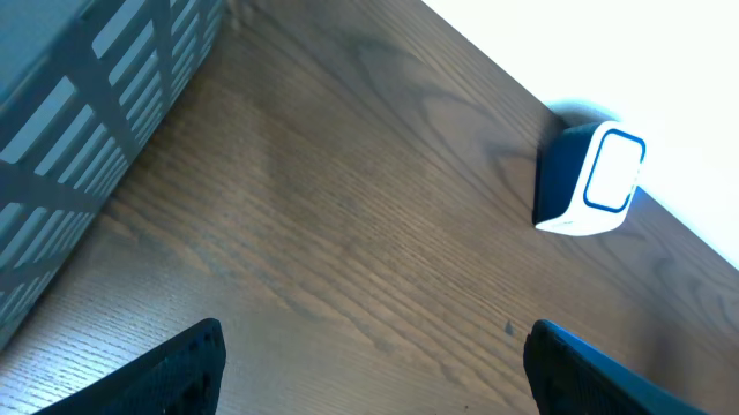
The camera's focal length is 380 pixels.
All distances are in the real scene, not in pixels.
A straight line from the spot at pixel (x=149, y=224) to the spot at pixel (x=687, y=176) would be 24.4 inches long.
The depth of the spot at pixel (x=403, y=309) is 14.5 inches.
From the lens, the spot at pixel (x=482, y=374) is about 15.7 inches away.
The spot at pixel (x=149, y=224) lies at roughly 11.3 inches from the camera.
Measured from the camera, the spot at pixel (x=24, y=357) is 9.8 inches away.
